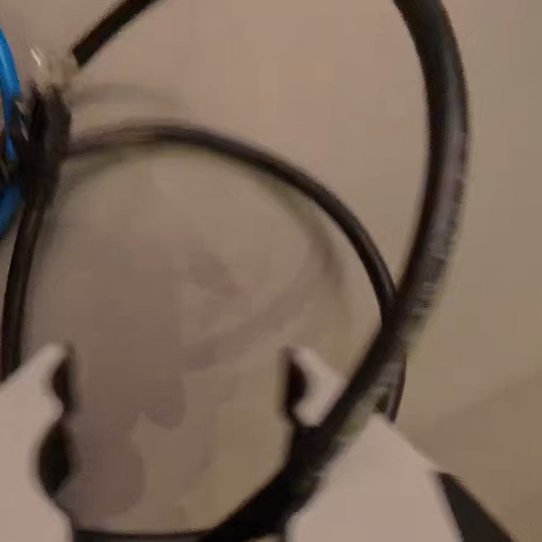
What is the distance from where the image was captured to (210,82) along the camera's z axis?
0.194m

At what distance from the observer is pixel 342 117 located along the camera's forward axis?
20.0cm

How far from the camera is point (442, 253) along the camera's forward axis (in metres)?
0.093

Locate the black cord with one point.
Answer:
[441, 147]

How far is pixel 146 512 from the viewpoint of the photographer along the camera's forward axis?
16.0 centimetres

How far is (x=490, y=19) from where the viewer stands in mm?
216

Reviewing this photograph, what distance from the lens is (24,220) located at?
163 millimetres
